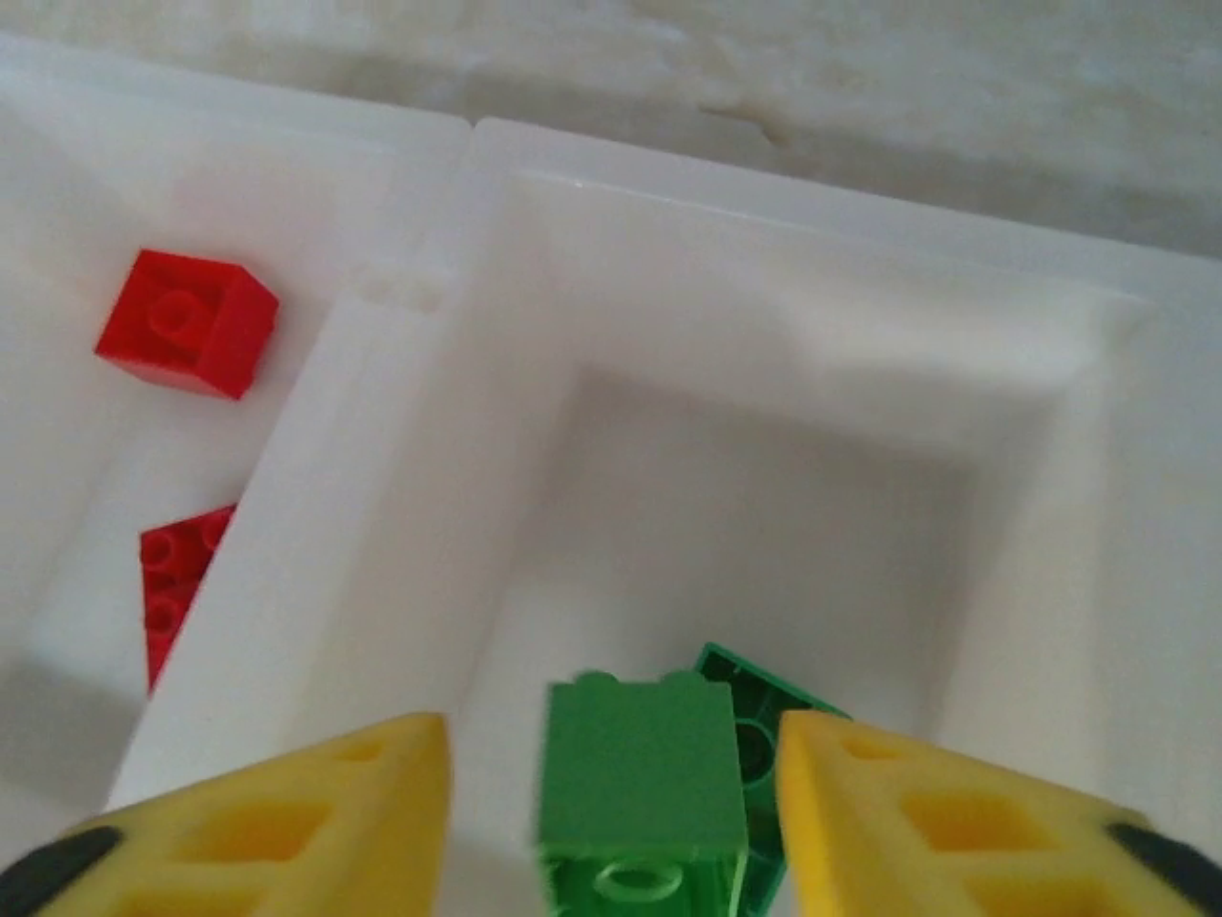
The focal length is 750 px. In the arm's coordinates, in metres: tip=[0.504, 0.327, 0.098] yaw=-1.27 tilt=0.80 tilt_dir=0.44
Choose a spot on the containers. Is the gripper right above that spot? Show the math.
Containers: at (802, 230)
Going straight down, the gripper lands at: (625, 748)
Error right in the picture ≈ 0.030 m
Error up in the picture ≈ 0.076 m
Picture right, in the arm's axes = (cos(yaw), sin(yaw)) = (cos(-1.27), sin(-1.27)) = (0.296, -0.955)
Picture up, in the arm's axes = (-sin(yaw), cos(yaw)) = (0.955, 0.296)
Move = error right × picture right + error up × picture up = 0.030 × (0.296, -0.955) + 0.076 × (0.955, 0.296) = (0.081, -0.006) m
Target = tip + move = (0.504, 0.327) + (0.081, -0.006) = (0.585, 0.321) m
Length of the move = √(0.081² + (-0.006)²) = 0.081 m
Lined up (within 0.02 m)? 0.081 ≥ 0.02, so no
